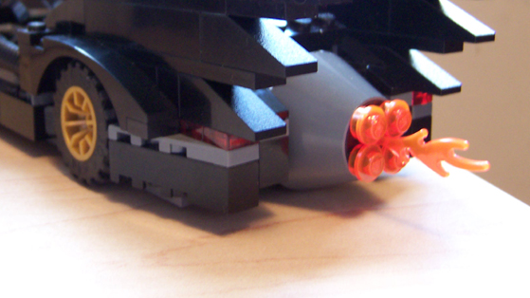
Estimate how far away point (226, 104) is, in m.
0.14
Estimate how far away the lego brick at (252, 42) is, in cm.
13.4
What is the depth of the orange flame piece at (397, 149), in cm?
14.2
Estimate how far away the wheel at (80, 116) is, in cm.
17.9
